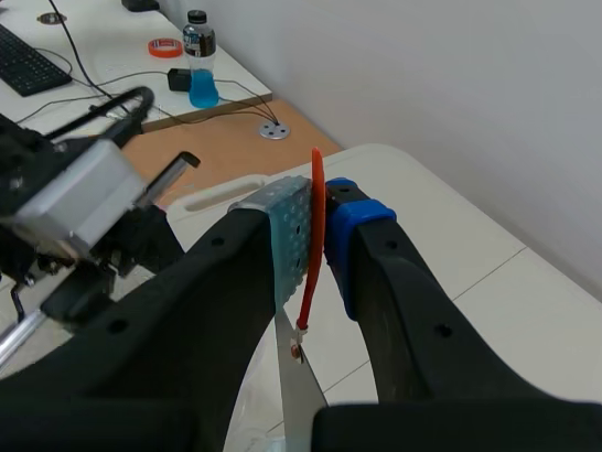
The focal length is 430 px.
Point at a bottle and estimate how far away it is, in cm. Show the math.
Location: (200, 35)
Endpoints: (198, 10), (203, 107)
Apparent size = sqrt((203 - 198)^2 + (107 - 10)^2) = 97 px
True size: about 22.6 cm
Depth = focal length * true size / apparent size = 430 * 22.6 / 97 = 100.2 cm
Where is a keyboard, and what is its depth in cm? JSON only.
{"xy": [30, 74], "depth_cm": 102.9}
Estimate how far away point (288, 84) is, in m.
1.123
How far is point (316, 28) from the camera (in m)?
0.954
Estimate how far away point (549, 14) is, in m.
0.567
